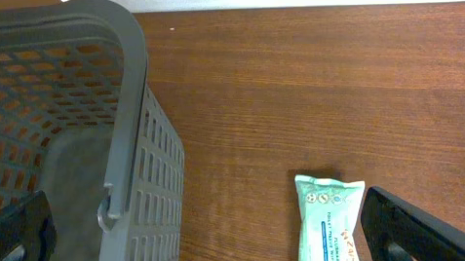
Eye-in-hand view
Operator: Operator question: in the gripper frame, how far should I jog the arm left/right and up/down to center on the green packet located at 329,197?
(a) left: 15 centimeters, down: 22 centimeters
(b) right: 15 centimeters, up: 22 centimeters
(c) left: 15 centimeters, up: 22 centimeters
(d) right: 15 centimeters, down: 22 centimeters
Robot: (d)
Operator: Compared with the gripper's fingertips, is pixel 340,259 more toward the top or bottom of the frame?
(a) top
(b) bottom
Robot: (b)
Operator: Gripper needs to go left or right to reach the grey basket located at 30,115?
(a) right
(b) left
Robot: (b)
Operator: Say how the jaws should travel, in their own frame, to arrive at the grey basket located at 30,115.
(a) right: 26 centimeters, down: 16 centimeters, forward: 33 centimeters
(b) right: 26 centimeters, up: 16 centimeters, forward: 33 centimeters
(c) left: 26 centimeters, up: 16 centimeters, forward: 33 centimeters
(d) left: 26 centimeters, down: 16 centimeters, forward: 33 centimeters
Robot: (d)
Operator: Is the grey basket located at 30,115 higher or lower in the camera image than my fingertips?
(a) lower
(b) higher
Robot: (b)
